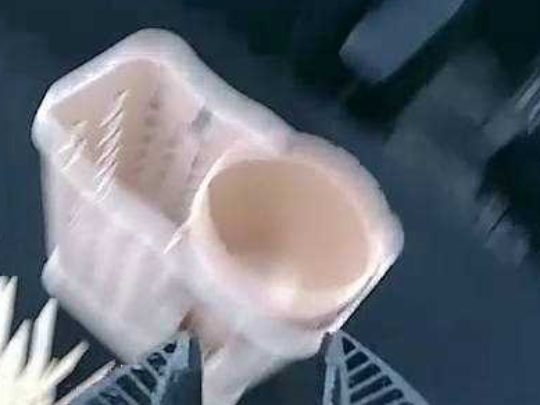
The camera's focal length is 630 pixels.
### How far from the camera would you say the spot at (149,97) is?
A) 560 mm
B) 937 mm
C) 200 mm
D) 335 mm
D

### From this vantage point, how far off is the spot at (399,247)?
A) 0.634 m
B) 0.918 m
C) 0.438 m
C

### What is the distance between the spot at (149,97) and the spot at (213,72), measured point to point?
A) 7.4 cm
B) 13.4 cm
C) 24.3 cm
B

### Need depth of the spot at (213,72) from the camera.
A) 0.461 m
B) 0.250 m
A

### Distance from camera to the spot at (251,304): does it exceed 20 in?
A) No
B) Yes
A

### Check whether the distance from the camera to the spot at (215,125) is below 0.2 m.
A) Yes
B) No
B

